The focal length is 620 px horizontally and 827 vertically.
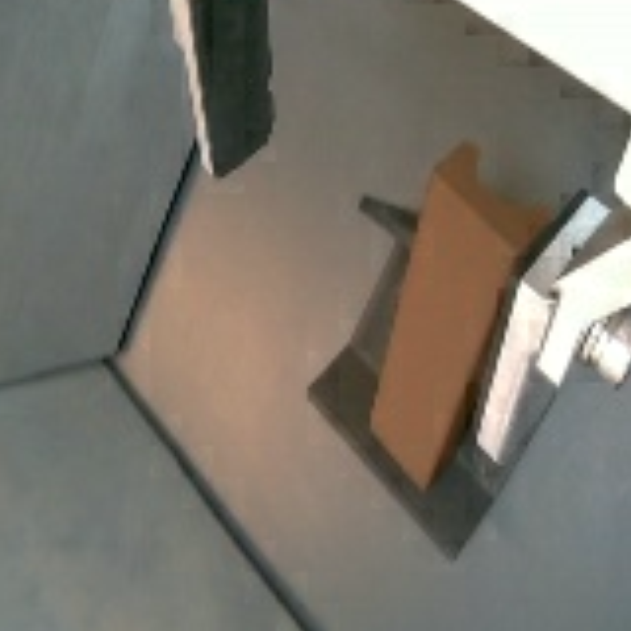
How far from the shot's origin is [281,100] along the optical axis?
440mm

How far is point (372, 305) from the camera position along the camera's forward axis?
40.0cm

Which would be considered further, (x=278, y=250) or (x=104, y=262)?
(x=104, y=262)

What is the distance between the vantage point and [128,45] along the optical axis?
445mm

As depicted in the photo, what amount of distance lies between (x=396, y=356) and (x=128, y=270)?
0.846 feet

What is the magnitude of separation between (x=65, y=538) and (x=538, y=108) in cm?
39.7

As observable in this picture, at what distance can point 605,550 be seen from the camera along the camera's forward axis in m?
0.338

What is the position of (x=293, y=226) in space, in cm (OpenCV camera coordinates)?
(-1.5, -4.6, 43.8)

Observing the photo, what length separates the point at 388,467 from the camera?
368 mm

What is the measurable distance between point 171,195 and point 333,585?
0.252m

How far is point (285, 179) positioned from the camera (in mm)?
440

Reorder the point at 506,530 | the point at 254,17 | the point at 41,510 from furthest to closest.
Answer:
1. the point at 41,510
2. the point at 506,530
3. the point at 254,17

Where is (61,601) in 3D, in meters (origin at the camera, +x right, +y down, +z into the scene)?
(-0.186, 0.157, 0.440)

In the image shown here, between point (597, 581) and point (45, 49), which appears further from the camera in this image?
point (45, 49)

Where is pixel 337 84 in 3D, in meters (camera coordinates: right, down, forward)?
(0.015, -0.114, 0.419)

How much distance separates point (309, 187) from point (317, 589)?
0.213m

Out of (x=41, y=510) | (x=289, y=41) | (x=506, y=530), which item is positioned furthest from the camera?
(x=41, y=510)

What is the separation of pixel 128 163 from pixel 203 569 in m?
0.235

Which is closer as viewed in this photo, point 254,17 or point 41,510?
point 254,17

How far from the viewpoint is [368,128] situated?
1.339ft

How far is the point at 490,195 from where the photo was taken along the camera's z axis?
0.263 metres

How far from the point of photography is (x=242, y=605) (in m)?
0.436

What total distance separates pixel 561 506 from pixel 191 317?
28.8 centimetres
